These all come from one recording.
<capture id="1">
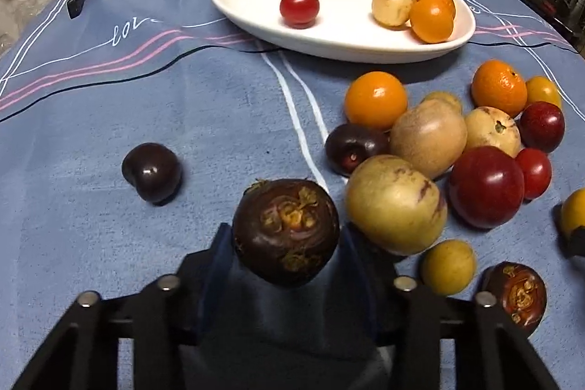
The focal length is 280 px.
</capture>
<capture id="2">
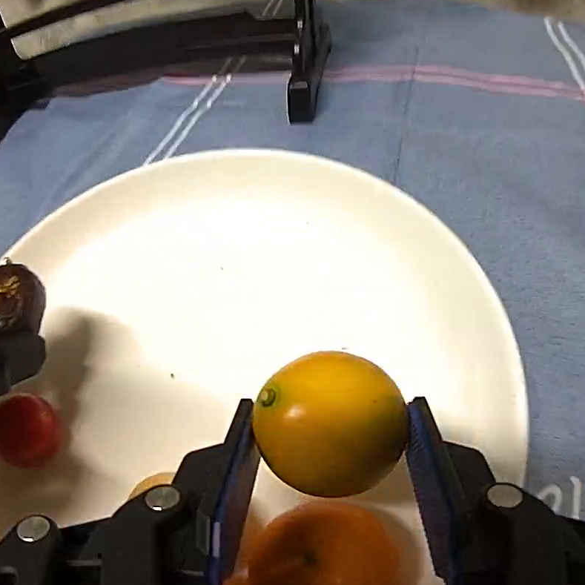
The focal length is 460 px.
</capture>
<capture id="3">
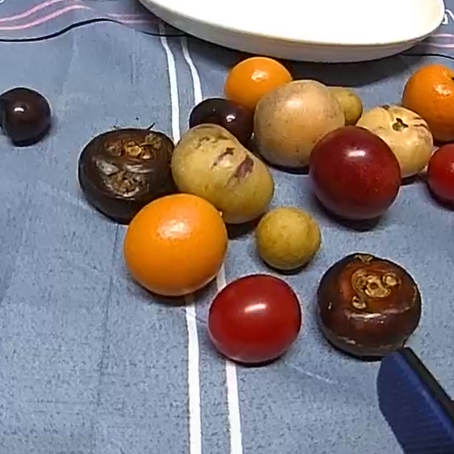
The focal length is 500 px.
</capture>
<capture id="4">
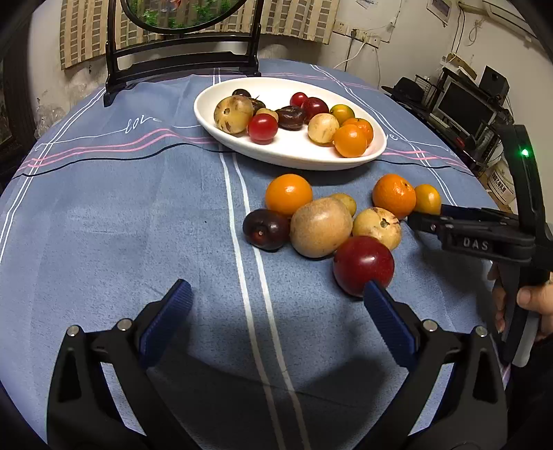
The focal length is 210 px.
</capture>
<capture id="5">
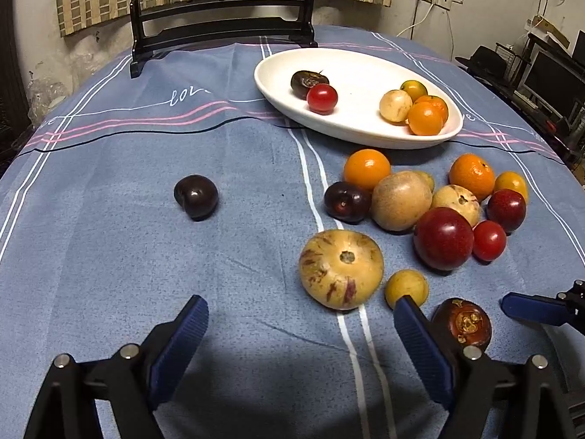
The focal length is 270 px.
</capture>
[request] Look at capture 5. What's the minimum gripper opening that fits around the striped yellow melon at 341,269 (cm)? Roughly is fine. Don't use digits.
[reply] four centimetres
